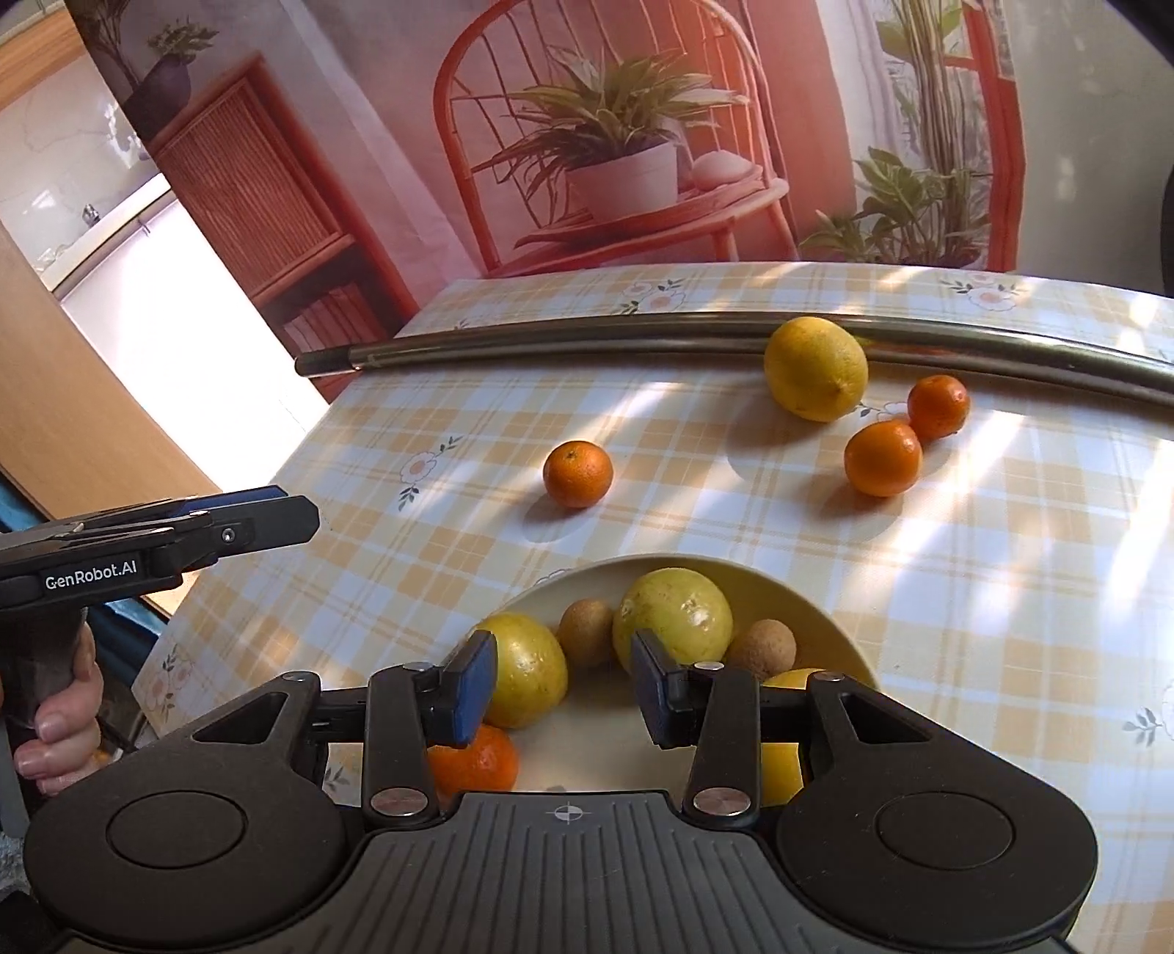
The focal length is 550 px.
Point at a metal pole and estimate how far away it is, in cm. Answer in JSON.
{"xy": [588, 346], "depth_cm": 38.8}
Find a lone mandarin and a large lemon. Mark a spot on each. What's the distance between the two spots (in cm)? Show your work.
Lone mandarin: at (578, 474), depth ≈ 28.6 cm
Large lemon: at (817, 369), depth ≈ 24.7 cm
Difference across the image ≈ 13.0 cm
Depth difference = 28.6 − 24.7 = 3.9 cm
Straight-line distance = √(difference across the image² + depth difference²) = √(13.0² + 3.9²) = 13.6 cm
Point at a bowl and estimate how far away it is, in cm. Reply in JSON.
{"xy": [824, 626], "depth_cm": 18.3}
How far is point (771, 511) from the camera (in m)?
0.26
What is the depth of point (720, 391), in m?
0.32
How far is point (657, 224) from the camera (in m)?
0.63
